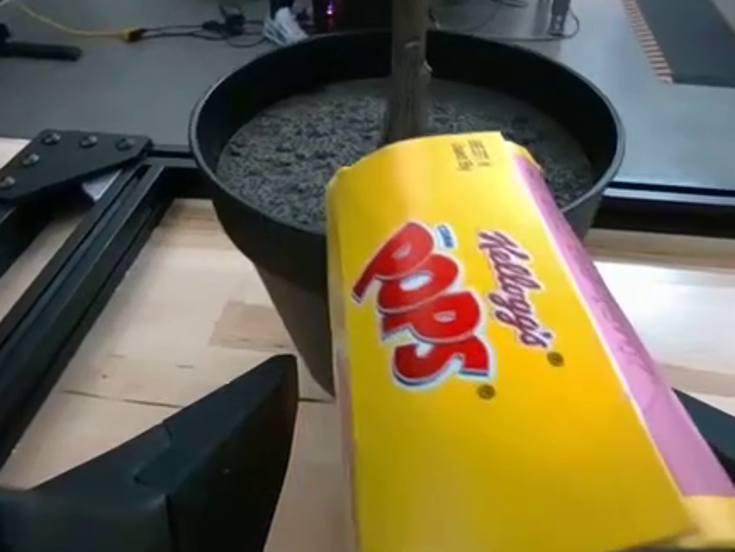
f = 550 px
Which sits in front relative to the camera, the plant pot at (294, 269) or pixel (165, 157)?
the plant pot at (294, 269)
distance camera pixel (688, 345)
220 mm
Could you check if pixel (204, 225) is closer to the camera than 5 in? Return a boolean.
false
